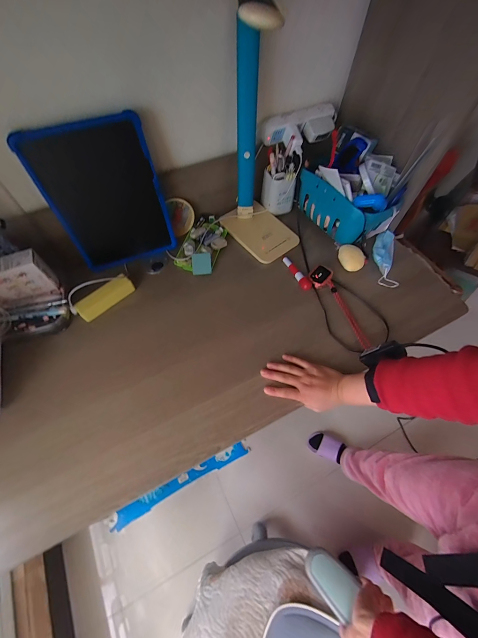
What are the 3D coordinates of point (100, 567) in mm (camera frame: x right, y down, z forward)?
(-733, 1320, 1418)

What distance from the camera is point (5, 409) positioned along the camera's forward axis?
49.5 cm

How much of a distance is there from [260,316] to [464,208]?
115.0cm

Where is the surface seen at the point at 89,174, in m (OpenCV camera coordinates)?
(-0.313, -0.301, 0.557)

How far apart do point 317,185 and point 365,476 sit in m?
0.920

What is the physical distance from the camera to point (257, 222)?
2.325ft

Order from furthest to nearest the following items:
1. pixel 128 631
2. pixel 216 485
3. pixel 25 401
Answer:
1. pixel 128 631
2. pixel 216 485
3. pixel 25 401

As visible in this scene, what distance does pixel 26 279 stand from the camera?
533mm

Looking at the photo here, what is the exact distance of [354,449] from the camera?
104.5 centimetres

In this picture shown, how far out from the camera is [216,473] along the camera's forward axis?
3.656 ft

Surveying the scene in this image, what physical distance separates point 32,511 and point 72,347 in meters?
0.281

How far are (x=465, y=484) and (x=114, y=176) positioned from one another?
3.022ft

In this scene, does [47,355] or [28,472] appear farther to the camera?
[47,355]

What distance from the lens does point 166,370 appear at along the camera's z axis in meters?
0.545

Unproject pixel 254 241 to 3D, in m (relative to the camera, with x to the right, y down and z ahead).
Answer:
(0.039, -0.200, 0.687)

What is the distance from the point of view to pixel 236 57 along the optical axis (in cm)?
47.8

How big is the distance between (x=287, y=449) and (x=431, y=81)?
127.9cm

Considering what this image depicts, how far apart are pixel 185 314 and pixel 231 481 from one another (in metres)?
0.862

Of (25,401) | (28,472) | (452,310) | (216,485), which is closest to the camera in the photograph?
(28,472)

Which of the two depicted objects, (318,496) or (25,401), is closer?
(25,401)

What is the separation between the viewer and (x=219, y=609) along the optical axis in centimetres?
59.3

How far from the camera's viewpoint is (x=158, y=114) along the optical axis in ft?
1.816

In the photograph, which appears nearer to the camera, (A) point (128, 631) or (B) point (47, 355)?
(B) point (47, 355)
